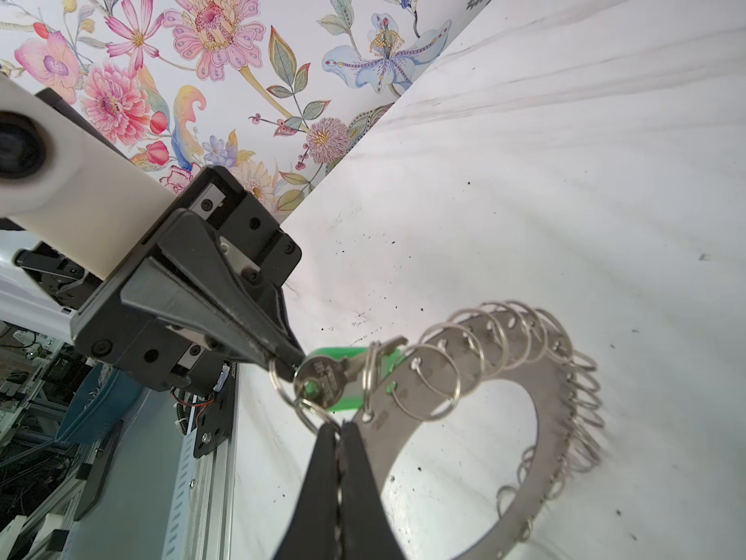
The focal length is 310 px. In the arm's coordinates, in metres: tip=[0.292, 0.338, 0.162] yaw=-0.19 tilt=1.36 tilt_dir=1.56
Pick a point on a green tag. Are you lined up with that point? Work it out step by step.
Green tag: at (339, 404)
Spot straight below the gripper: (384, 467)
Gap right in the image ≈ -0.003 m
Gap up in the image ≈ 0.015 m
Image right, in the arm's axes = (cos(yaw), sin(yaw)) = (cos(-0.19), sin(-0.19)) = (0.982, -0.189)
Image up, in the arm's axes = (-sin(yaw), cos(yaw)) = (0.189, 0.982)
Move = gap right × image right + gap up × image up = -0.003 × (0.982, -0.189) + 0.015 × (0.189, 0.982) = (0.000, 0.015) m
New position = tip + move = (0.292, 0.338) + (0.000, 0.015) = (0.292, 0.353) m
Length of the move = √(0.000² + 0.015²) = 0.015 m
Lined up (within 0.02 m)? 0.015 < 0.02, so yes
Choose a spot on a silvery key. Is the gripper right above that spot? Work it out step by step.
Silvery key: at (324, 376)
Spot straight below the gripper: (384, 467)
Gap right in the image ≈ -0.002 m
Gap up in the image ≈ 0.021 m
Image right, in the arm's axes = (cos(yaw), sin(yaw)) = (cos(-0.19), sin(-0.19)) = (0.982, -0.189)
Image up, in the arm's axes = (-sin(yaw), cos(yaw)) = (0.189, 0.982)
Move = gap right × image right + gap up × image up = -0.002 × (0.982, -0.189) + 0.021 × (0.189, 0.982) = (0.002, 0.021) m
New position = tip + move = (0.292, 0.338) + (0.002, 0.021) = (0.294, 0.359) m
Length of the move = √(0.002² + 0.021²) = 0.021 m
Lined up (within 0.02 m)? 0.021 ≥ 0.02, so no
